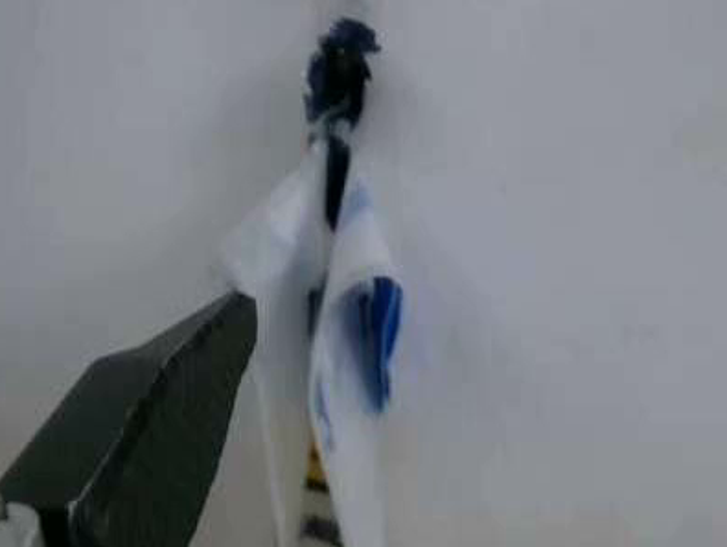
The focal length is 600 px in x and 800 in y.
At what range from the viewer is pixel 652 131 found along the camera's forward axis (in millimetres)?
418

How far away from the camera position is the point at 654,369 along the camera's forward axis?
1.393 ft

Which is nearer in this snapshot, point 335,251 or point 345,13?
point 335,251

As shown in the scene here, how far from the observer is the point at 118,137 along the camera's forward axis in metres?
0.535

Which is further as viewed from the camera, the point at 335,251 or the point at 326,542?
the point at 326,542

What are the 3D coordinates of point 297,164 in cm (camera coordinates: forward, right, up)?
(49.3, -5.1, 6.5)

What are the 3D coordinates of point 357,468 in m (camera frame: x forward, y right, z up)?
(0.433, -0.003, -0.106)

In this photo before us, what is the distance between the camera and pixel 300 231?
0.419 meters

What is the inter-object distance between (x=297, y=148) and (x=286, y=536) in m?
0.235

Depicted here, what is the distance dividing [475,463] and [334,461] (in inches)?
5.57

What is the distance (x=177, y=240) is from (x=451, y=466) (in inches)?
10.58

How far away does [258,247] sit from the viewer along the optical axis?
39.1 cm

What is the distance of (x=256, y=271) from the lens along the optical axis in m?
0.387

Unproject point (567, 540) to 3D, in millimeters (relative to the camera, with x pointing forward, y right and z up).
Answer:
(447, 160, -157)

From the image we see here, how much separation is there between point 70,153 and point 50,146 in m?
0.020

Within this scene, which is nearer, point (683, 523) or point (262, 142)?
point (683, 523)

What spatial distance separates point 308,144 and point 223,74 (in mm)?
88

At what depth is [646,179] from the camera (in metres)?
0.421

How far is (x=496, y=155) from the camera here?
450mm

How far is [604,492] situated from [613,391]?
6.0cm

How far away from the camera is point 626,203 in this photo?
425mm
